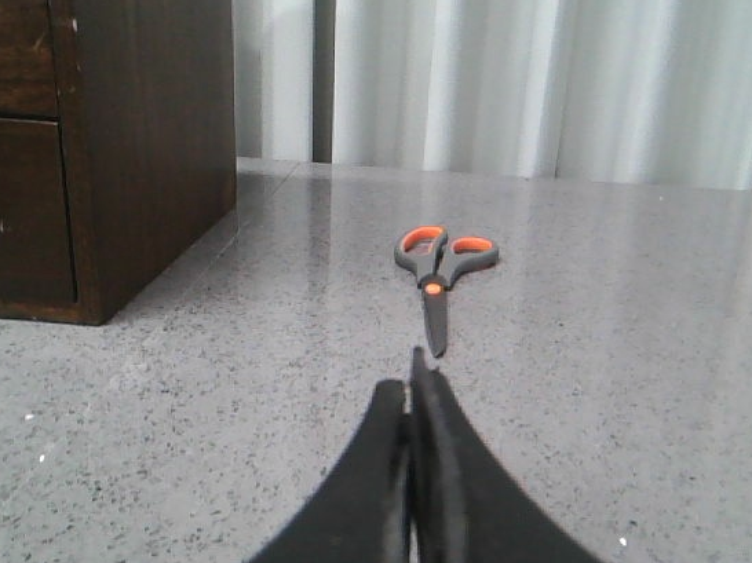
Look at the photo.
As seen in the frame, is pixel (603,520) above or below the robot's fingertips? Below
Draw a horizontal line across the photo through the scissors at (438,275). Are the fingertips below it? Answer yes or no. Yes
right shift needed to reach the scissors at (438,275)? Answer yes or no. Yes
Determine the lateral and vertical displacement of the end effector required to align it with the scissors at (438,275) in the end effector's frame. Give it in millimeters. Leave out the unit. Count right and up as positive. 19, -111
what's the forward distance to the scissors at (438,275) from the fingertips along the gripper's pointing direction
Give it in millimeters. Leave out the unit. 323
